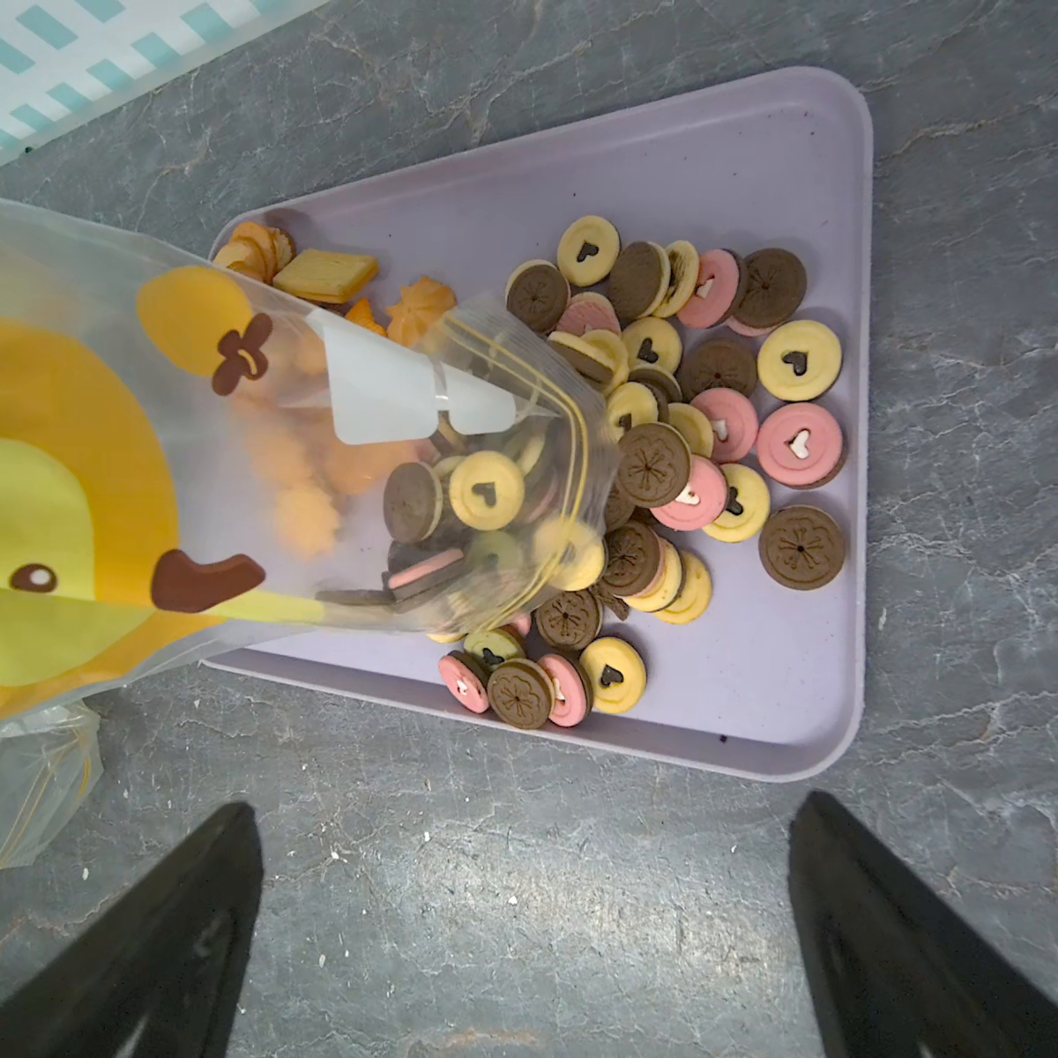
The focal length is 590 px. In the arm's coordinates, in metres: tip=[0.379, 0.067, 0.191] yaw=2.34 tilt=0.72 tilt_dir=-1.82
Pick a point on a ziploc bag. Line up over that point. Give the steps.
Ziploc bag: pixel (10, 406)
Where the gripper would land: (691, 691)
Offset right in the image ≈ -0.110 m
Offset up in the image ≈ 0.075 m
Image right, in the arm's axes = (cos(yaw), sin(yaw)) = (cos(2.34), sin(2.34)) = (-0.696, 0.718)
Image up, in the arm's axes = (-sin(yaw), cos(yaw)) = (-0.718, -0.696)
Move = offset right × image right + offset up × image up = -0.110 × (-0.696, 0.718) + 0.075 × (-0.718, -0.696) = (0.023, -0.131) m
Target = tip + move = (0.379, 0.067) + (0.023, -0.131) = (0.402, -0.064) m
Length of the move = √(0.023² + (-0.131)²) = 0.133 m
Lined up before moving (within 0.02 m)? 0.133 ≥ 0.02, so no
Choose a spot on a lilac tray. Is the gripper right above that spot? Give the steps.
Lilac tray: pixel (738, 167)
Where the gripper would land: (691, 691)
Offset right in the image ≈ 0.028 m
Offset up in the image ≈ 0.215 m
Image right, in the arm's axes = (cos(yaw), sin(yaw)) = (cos(2.34), sin(2.34)) = (-0.696, 0.718)
Image up, in the arm's axes = (-sin(yaw), cos(yaw)) = (-0.718, -0.696)
Move = offset right × image right + offset up × image up = 0.028 × (-0.696, 0.718) + 0.215 × (-0.718, -0.696) = (-0.174, -0.130) m
Target = tip + move = (0.379, 0.067) + (-0.174, -0.130) = (0.205, -0.063) m
Length of the move = √((-0.174)² + (-0.130)²) = 0.217 m
Lined up (within 0.02 m)? 0.217 ≥ 0.02, so no
